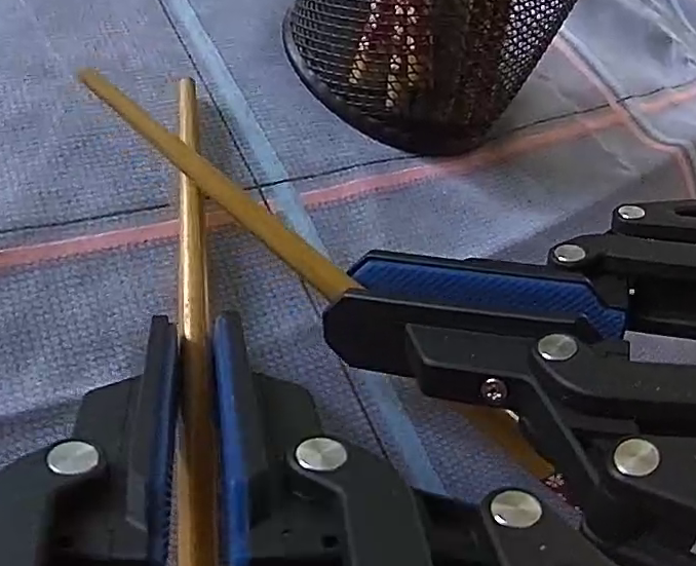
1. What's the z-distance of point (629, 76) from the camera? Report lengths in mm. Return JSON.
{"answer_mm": 263}
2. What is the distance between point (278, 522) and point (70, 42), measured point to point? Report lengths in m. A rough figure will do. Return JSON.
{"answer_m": 0.14}
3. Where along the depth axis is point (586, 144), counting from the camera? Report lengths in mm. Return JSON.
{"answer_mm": 219}
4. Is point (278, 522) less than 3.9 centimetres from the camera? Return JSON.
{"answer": false}
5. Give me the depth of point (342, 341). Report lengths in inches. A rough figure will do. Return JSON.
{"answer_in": 5}
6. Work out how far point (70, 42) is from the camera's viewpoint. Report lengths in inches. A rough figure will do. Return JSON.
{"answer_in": 6}
